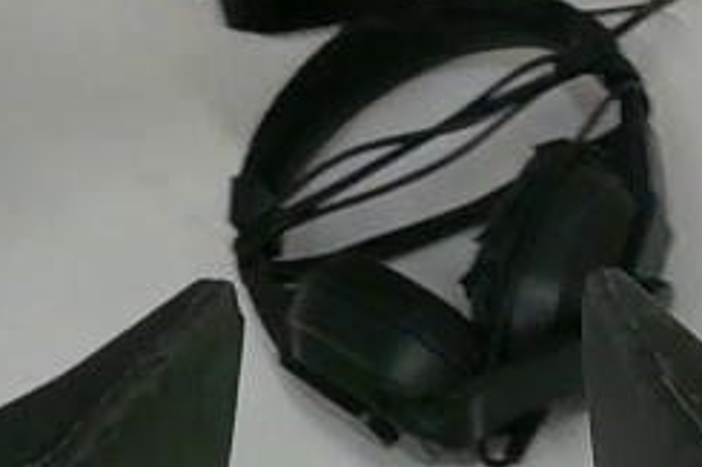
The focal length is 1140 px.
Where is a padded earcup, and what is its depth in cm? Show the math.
Location: (371, 330)
Edges: (355, 399), (414, 281)
Size in pixels = √((414 - 355)² + (399 - 281)²) = 132 px
True size ≈ 4.1 cm
Distance from the camera = focal length · true size / size in pixels = 1140 · 4.1 / 132 = 35.4 cm
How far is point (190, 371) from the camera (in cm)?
11.7
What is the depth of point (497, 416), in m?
0.346
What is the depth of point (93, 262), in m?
0.488
